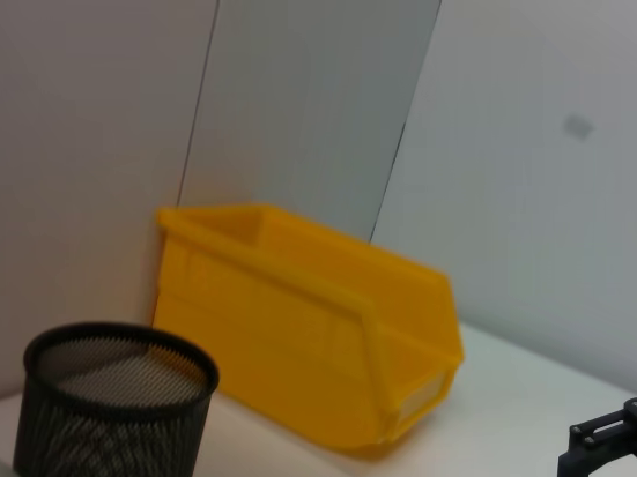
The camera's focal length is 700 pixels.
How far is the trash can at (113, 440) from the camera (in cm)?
28.9
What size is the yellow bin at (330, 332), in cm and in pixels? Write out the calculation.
Physical span ≈ 23.6 cm
Edge pixels: (161, 271), (448, 386)
Apparent span = √((448 - 161)² + (386 - 271)²) = 309 px
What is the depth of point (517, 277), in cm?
84.5
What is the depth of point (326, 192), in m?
0.751
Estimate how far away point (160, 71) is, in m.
0.470
